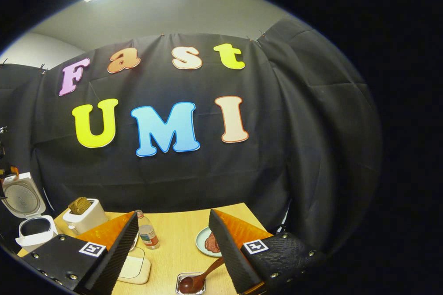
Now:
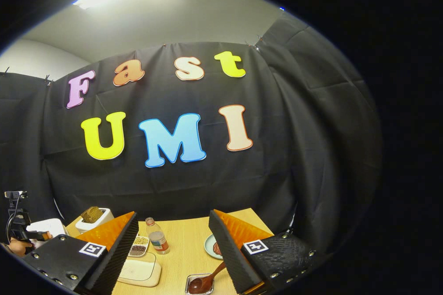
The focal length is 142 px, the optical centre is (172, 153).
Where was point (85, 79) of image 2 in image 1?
[79, 67]
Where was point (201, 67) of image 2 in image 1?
[199, 57]
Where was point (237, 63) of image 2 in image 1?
[236, 55]
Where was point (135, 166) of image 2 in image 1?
[125, 155]
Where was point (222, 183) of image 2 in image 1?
[215, 175]
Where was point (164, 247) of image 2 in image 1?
[154, 242]
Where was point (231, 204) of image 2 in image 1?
[224, 198]
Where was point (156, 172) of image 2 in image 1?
[147, 161]
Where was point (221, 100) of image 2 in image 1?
[217, 90]
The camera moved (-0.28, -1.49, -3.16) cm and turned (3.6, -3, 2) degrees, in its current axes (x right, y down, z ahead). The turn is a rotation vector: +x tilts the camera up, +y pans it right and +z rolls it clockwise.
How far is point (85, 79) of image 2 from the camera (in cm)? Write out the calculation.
Match in image 1: (79, 67)
Lens distortion: too large to triangulate
Depth by eye ≈ 80.4 cm
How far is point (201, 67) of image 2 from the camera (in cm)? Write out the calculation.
Match in image 1: (199, 57)
Lens distortion: too large to triangulate
Depth by eye ≈ 77.9 cm
